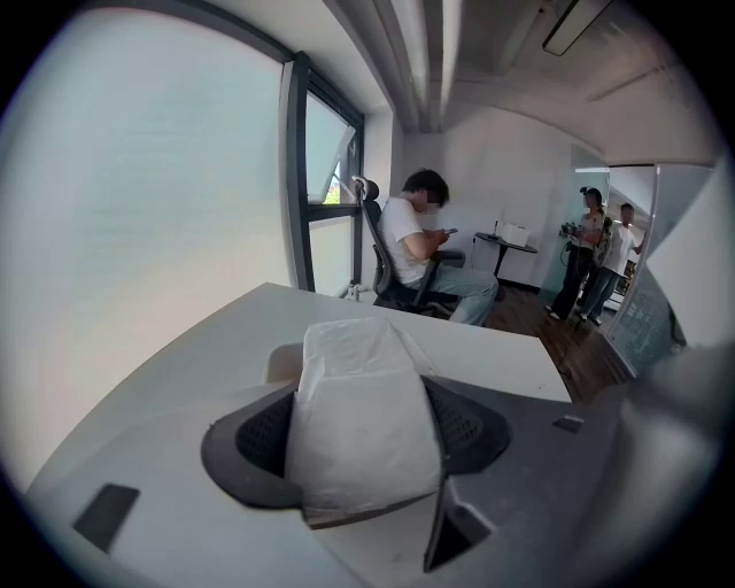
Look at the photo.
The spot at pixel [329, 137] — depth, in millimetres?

About 1081 millimetres.

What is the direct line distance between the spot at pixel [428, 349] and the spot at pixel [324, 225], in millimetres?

About 1190 millimetres.

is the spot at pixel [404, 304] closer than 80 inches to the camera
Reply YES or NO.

YES.

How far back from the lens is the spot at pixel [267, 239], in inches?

About 28.4 inches.

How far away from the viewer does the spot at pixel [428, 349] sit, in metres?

About 0.223 metres.

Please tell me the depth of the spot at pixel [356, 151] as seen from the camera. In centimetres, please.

About 128.3 centimetres.

